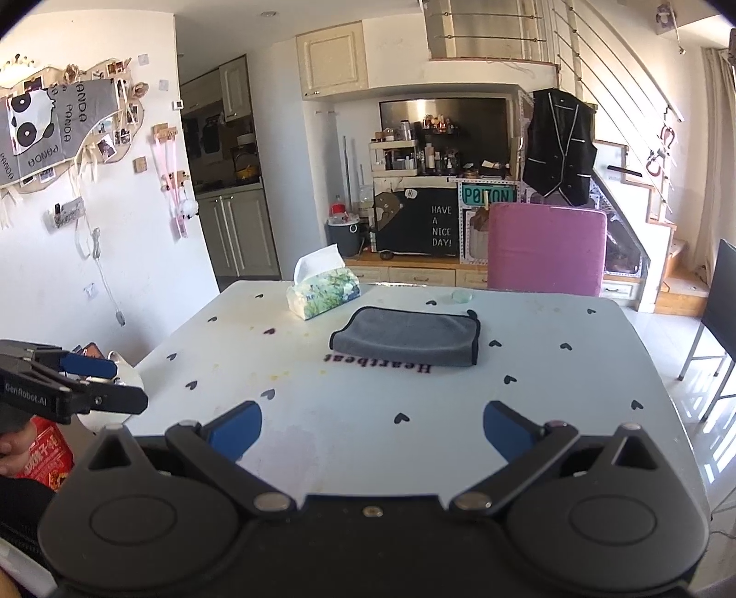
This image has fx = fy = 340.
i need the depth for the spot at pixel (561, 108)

151.2cm

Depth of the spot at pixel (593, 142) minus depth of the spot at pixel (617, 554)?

151.7cm

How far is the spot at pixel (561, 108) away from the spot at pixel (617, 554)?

222.6cm

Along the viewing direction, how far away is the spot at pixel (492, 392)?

56.2cm

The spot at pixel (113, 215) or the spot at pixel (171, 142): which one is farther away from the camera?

The spot at pixel (171, 142)

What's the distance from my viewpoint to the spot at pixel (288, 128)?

210.4cm

